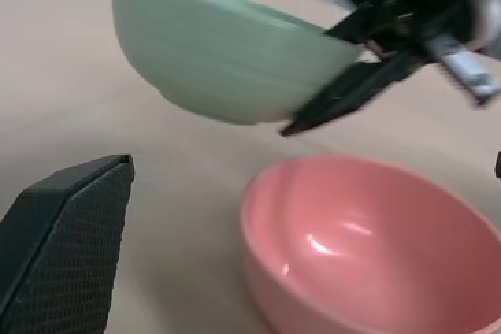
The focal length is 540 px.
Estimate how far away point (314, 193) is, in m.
0.31
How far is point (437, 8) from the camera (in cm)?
26.4
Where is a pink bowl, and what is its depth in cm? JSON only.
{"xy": [383, 278], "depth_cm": 29.1}
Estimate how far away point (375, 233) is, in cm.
31.4
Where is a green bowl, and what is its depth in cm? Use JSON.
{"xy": [232, 59], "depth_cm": 22.9}
